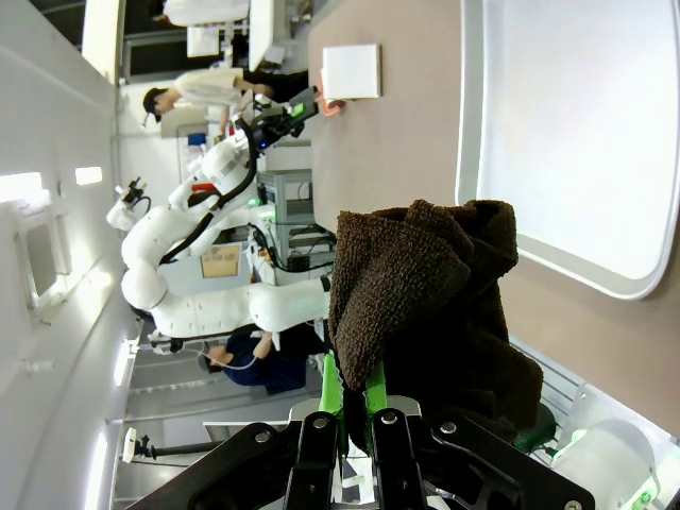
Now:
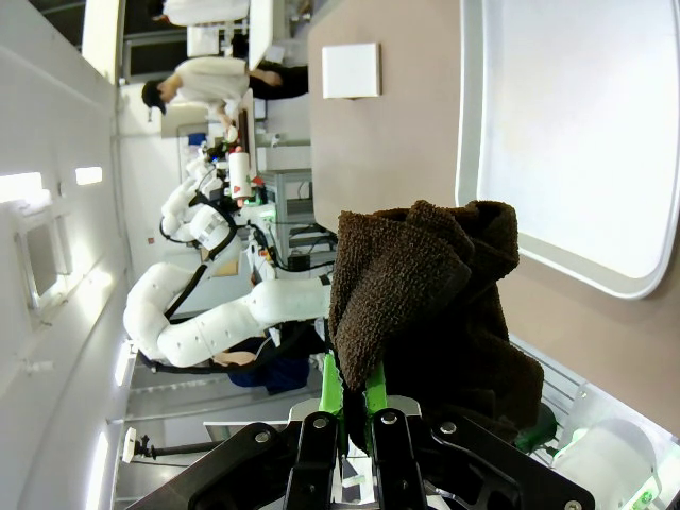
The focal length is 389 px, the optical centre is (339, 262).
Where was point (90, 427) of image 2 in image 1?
[90, 427]
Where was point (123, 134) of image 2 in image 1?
[123, 134]
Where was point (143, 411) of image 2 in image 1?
[143, 411]
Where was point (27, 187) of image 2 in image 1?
[26, 187]
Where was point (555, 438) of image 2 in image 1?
[554, 438]
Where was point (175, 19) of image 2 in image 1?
[176, 19]
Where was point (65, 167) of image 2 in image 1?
[65, 167]
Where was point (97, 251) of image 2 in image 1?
[96, 251]
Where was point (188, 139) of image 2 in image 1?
[188, 140]
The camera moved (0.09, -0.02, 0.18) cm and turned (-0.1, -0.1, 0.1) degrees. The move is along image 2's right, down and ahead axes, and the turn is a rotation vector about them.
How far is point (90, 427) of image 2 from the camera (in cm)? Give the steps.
Same point in image 1: (90, 427)
Lens distortion: too large to triangulate
Depth ~ 277.4 cm
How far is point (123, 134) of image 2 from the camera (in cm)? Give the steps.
Same point in image 1: (123, 134)
Lens distortion: too large to triangulate
Depth ~ 529.8 cm
